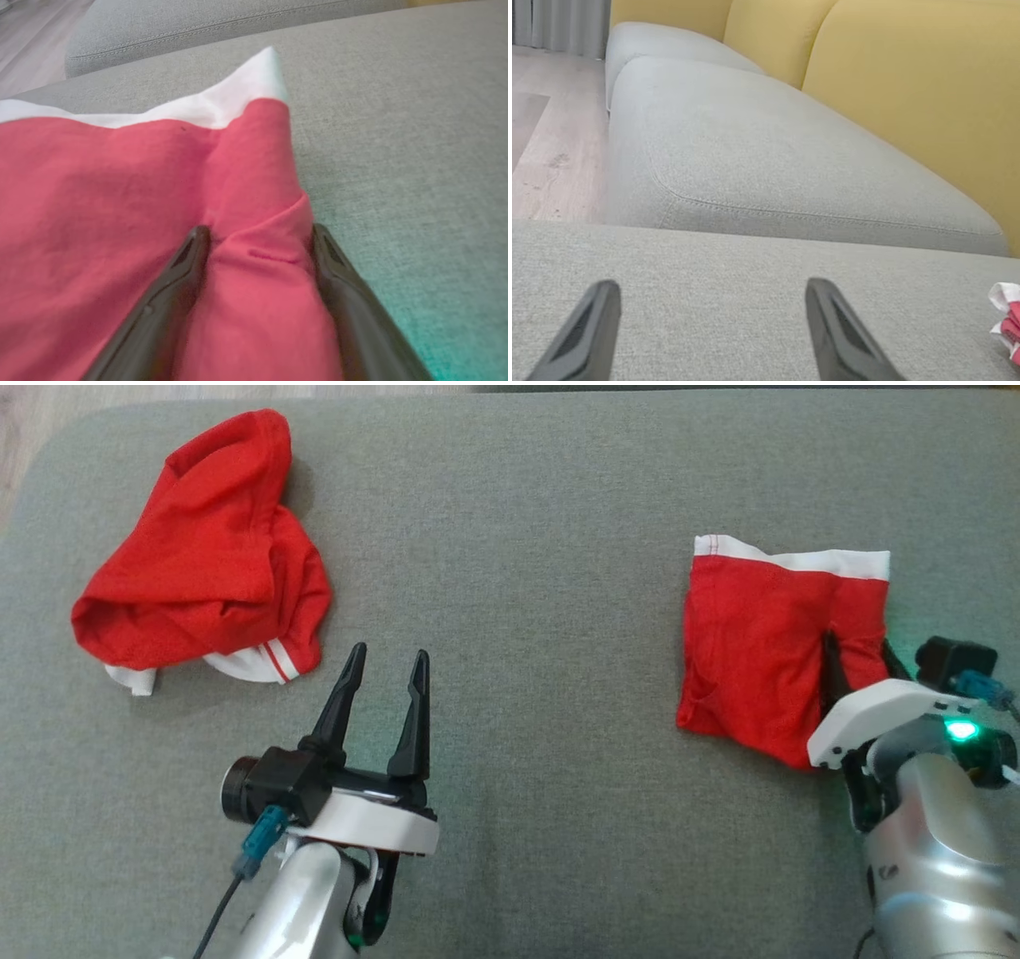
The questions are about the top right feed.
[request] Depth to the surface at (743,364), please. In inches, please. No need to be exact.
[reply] 9 inches
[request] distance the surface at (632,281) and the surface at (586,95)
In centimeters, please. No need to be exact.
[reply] 219 centimeters
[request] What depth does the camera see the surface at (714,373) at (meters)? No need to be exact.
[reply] 0.22 meters
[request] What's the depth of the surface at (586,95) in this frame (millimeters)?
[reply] 2266 millimeters
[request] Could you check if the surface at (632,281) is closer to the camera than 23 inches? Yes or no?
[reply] Yes
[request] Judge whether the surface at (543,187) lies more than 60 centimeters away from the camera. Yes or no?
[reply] Yes
